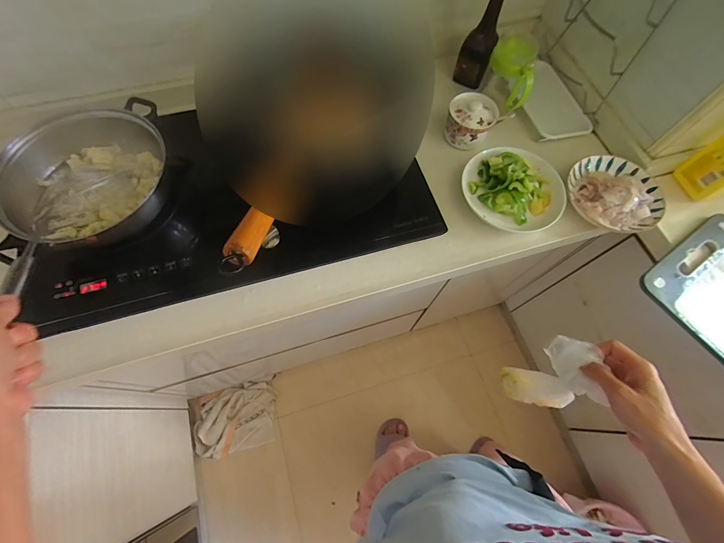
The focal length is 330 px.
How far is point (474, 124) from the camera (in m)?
0.655
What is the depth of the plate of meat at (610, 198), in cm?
65.4
